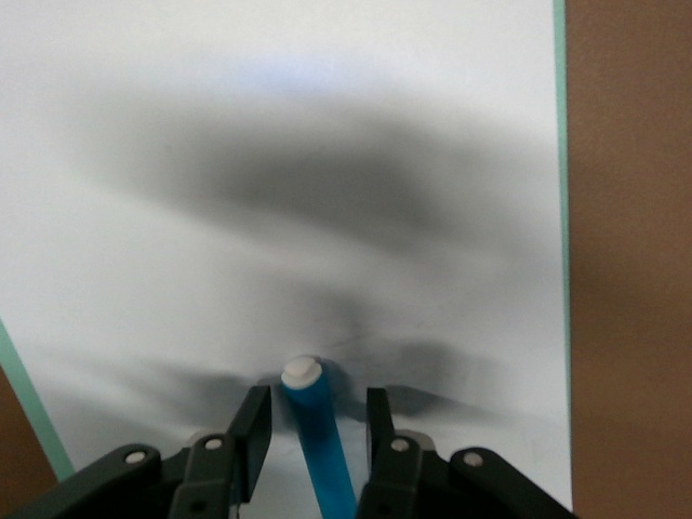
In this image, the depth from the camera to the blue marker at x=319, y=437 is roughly 6.1 in.
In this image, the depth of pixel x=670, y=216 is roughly 5.6 in.
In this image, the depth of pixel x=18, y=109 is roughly 5.3 in.
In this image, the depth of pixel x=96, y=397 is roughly 6.7 in.
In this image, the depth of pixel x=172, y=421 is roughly 6.7 in.
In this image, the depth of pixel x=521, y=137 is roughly 5.3 in.
